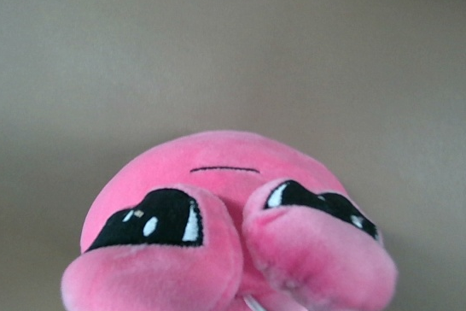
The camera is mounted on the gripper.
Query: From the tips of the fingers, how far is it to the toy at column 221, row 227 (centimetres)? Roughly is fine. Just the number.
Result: 7
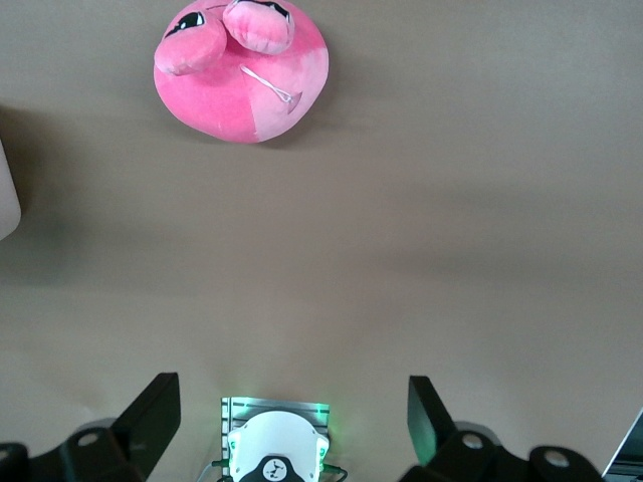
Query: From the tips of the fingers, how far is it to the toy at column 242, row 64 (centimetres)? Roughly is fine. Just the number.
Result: 29
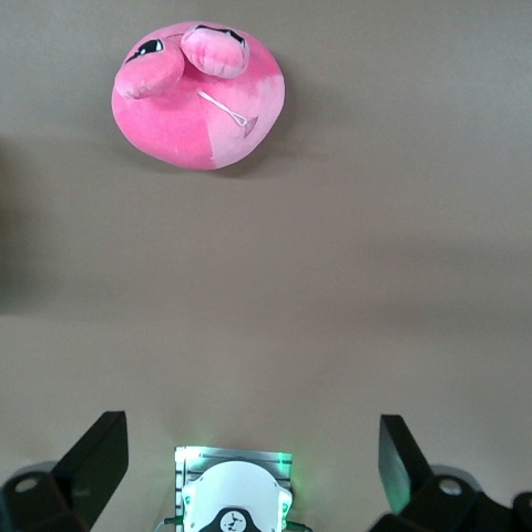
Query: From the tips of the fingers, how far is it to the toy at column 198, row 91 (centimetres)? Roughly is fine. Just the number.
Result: 32
